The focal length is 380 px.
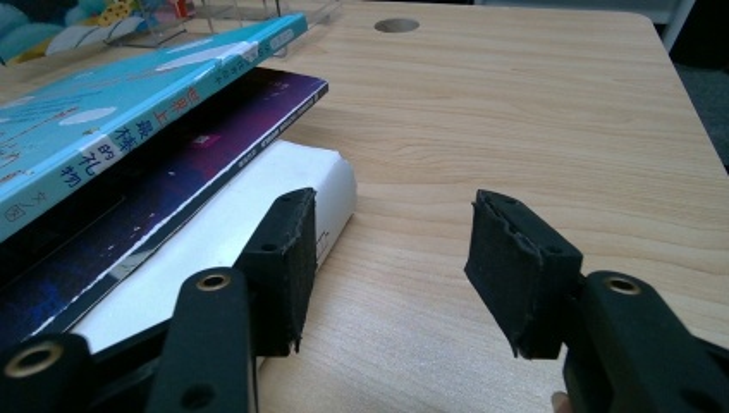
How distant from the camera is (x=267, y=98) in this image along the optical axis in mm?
201

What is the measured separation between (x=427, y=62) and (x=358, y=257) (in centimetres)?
22.5

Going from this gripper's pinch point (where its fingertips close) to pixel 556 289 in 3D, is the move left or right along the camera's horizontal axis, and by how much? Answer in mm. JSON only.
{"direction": "right", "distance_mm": 29}

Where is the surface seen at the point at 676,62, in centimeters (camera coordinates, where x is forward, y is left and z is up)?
(171.8, -145.0, 66.5)

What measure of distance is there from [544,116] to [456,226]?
128 millimetres

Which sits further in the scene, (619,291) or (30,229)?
(30,229)

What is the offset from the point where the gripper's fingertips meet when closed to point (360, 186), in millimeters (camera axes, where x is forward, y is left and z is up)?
(101, 11, 18)

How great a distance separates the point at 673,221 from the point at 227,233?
0.207m

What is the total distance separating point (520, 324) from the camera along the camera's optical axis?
0.078 metres

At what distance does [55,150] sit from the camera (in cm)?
12.7

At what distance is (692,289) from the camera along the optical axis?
154mm

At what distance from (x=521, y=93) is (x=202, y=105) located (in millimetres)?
225

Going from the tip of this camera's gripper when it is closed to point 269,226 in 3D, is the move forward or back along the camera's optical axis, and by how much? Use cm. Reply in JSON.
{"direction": "back", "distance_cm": 3.0}

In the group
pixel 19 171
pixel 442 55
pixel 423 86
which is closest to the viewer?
pixel 19 171

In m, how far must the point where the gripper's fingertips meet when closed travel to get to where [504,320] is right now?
0.041

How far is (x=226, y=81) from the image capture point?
0.168 metres

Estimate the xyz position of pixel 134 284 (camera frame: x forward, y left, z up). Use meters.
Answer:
(0.124, 0.076, -0.026)

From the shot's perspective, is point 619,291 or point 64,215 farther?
point 64,215

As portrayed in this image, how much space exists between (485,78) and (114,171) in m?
0.268

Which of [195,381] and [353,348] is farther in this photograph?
[353,348]

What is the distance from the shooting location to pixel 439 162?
226mm

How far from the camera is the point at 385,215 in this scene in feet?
0.641

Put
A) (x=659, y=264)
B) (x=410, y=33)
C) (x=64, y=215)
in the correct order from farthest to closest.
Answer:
(x=410, y=33) > (x=659, y=264) > (x=64, y=215)

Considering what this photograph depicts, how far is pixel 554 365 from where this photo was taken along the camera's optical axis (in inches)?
5.25

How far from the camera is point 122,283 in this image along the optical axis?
0.408ft

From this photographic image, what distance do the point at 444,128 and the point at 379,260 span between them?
0.396ft

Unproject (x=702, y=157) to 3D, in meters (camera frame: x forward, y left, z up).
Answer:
(0.215, -0.196, 0.028)
